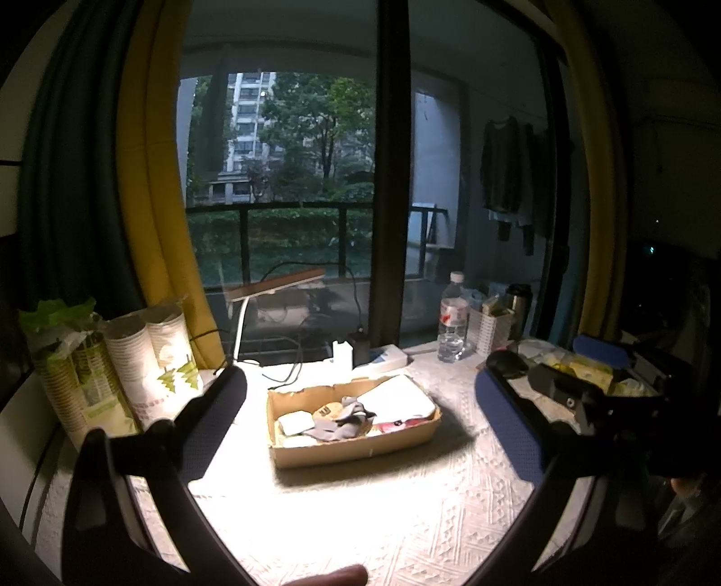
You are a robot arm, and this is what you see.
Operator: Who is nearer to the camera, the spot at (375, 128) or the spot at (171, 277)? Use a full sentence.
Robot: Between the spot at (171, 277) and the spot at (375, 128), the nearer to the camera turns out to be the spot at (171, 277).
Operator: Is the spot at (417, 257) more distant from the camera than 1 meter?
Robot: no
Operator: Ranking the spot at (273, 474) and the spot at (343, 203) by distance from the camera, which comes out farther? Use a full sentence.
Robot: Of the two, the spot at (273, 474) and the spot at (343, 203), the farther is the spot at (343, 203).
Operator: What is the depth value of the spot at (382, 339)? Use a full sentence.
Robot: As far as I can tell, the spot at (382, 339) is 0.755 meters from the camera.
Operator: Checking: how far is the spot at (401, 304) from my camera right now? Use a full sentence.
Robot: Measured from the camera, the spot at (401, 304) is 0.746 meters away.
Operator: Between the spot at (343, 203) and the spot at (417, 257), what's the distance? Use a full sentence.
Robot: The real-world distance between the spot at (343, 203) and the spot at (417, 257) is approximately 0.268 meters.
